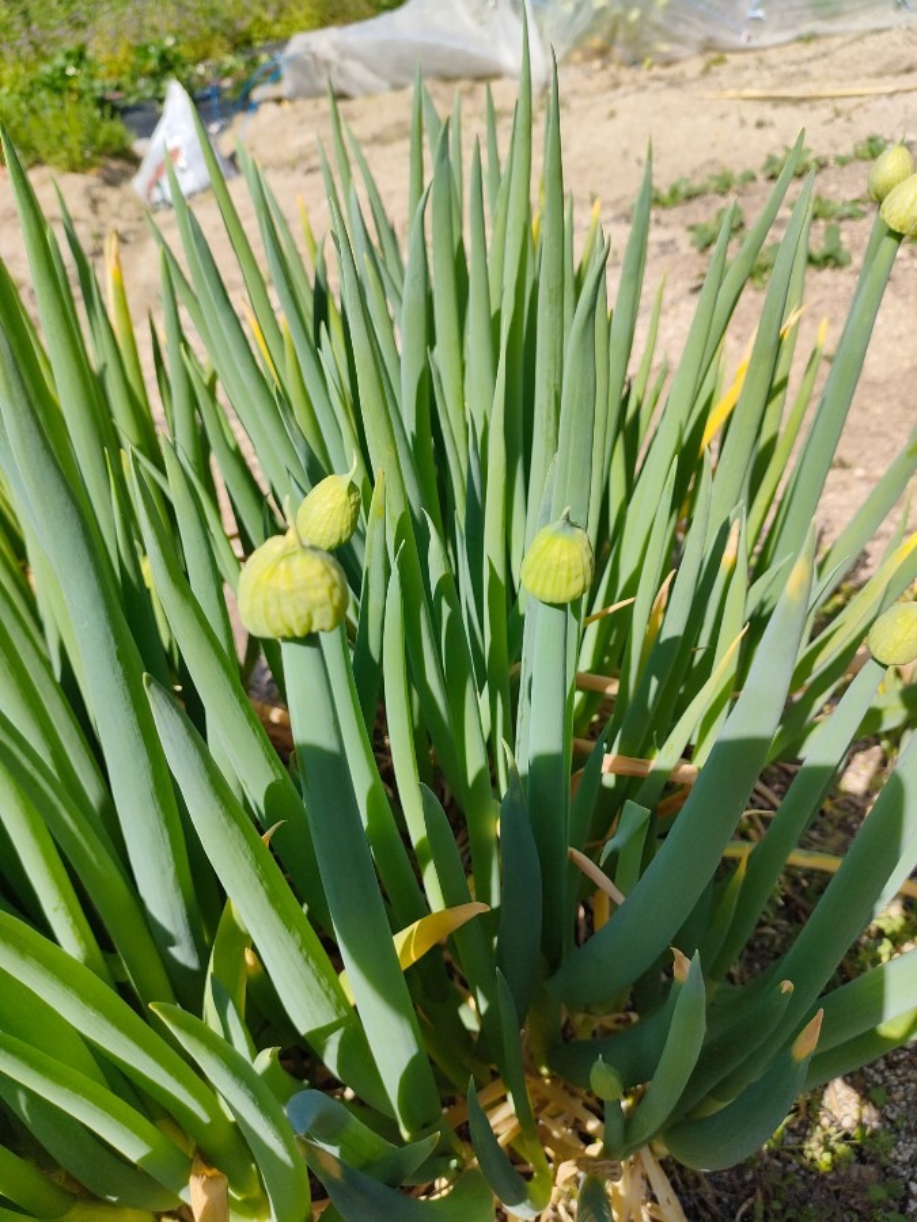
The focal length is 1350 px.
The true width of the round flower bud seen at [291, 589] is 4 centimetres.
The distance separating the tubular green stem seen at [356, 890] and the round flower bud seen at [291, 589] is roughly 15 centimetres.
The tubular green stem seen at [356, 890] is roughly 2 centimetres across.
